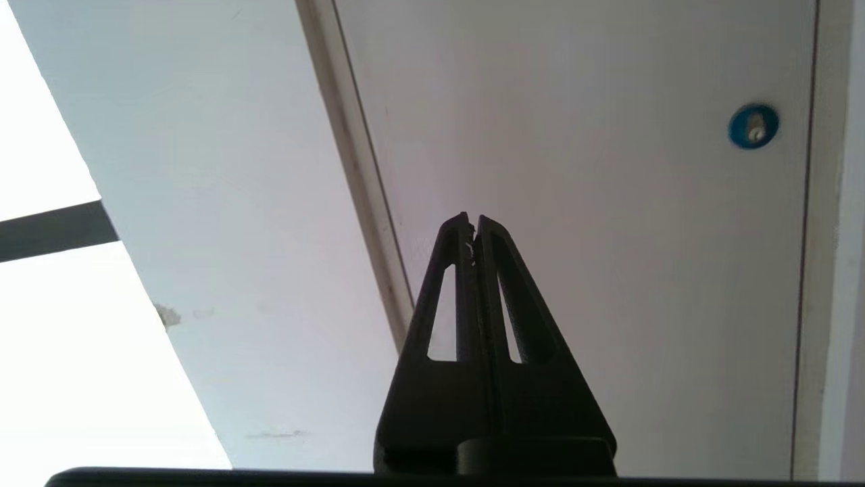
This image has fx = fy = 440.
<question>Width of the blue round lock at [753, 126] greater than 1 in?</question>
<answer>Yes</answer>
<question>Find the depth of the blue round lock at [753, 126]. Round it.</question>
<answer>0.50 m</answer>
